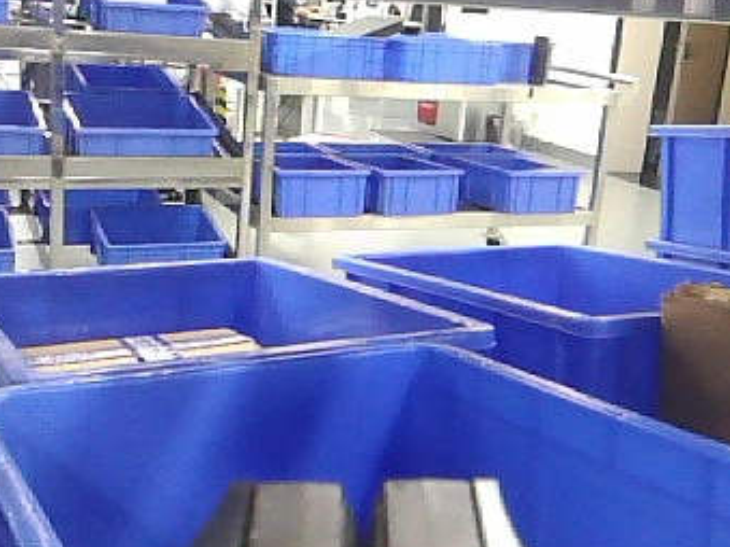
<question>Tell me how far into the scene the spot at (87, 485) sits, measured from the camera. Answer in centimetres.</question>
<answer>65.2 centimetres</answer>
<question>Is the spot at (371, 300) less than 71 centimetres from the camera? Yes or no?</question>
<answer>no</answer>
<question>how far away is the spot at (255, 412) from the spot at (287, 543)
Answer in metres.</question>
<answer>0.608 metres</answer>
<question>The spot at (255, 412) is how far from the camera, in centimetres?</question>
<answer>70.3 centimetres</answer>
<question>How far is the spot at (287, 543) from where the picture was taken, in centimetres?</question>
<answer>10.2 centimetres</answer>
